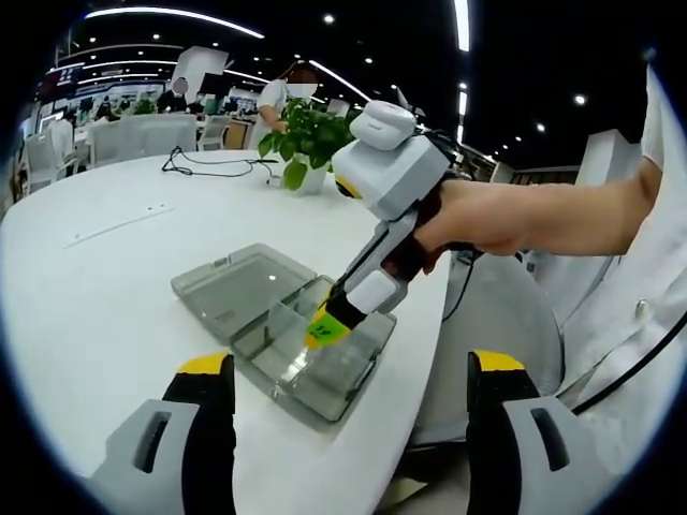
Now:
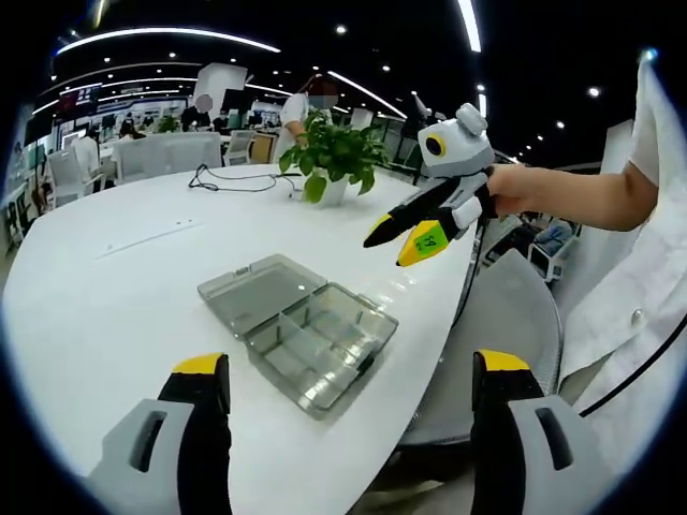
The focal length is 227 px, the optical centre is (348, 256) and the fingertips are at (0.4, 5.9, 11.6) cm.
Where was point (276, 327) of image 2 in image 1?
[264, 327]
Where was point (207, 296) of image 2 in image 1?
[182, 292]
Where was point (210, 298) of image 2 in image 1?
[185, 294]
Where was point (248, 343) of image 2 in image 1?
[233, 347]
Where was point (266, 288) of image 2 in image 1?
[247, 281]
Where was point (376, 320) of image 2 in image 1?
[373, 317]
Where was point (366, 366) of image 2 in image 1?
[371, 370]
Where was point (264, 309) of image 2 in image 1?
[248, 306]
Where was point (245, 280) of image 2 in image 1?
[224, 272]
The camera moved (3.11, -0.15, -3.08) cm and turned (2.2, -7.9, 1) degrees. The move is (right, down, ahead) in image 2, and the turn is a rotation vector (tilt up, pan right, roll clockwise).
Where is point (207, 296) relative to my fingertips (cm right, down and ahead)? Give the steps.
In image 1: (182, 292)
Lens distortion: too large to triangulate
Depth ≈ 25.6 cm
Right of the camera ≈ -18.7 cm
Down from the camera ≈ 5.3 cm
Offset = (right, down, depth) - fingertips = (-18.7, 5.3, 25.6) - (0.4, 5.9, 11.6) = (-19.1, -0.6, 14.0) cm
Between the fingers? no
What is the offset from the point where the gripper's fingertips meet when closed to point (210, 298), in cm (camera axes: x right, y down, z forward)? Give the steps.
In image 1: (185, 294)
Lens distortion: too large to triangulate
Depth ≈ 25.6 cm
Right of the camera ≈ -18.1 cm
Down from the camera ≈ 5.6 cm
Offset = (right, down, depth) - fingertips = (-18.1, 5.6, 25.6) - (0.4, 5.9, 11.6) = (-18.5, -0.3, 14.0) cm
Between the fingers? no
